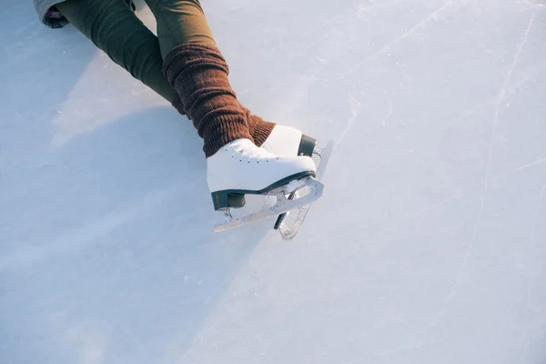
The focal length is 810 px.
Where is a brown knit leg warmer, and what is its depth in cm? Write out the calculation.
Location: (206, 95)
Edge pixels: (181, 45), (229, 142)
Apparent size = √((229 − 181)² + (142 − 45)²) = 108 px
Actual size ≈ 24.9 cm
Distance = focal length × actual size / apparent size = 810 × 24.9 / 108 = 186.8 cm
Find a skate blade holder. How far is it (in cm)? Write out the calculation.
Location: (279, 203)
Edge pixels: (214, 230), (321, 184)
Apparent size = √((321 − 214)² + (230 − 184)²) = 116 px
Actual size ≈ 27.4 cm
Distance = focal length × actual size / apparent size = 810 × 27.4 / 116 = 191.3 cm
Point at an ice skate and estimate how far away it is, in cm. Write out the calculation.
Location: (257, 180)
Edge pixels: (207, 180), (321, 184)
Apparent size = √((321 − 207)² + (184 − 180)²) = 114 px
Actual size ≈ 26.2 cm
Distance = focal length × actual size / apparent size = 810 × 26.2 / 114 = 186.2 cm
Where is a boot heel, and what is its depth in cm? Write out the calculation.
Location: (227, 200)
Edge pixels: (212, 200), (244, 200)
Apparent size = 244 − 212 = 32 px
Actual size ≈ 7.5 cm
Distance = focal length × actual size / apparent size = 810 × 7.5 / 32 = 189.8 cm
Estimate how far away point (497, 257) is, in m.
2.180
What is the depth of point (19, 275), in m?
2.097
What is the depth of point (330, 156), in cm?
219.7
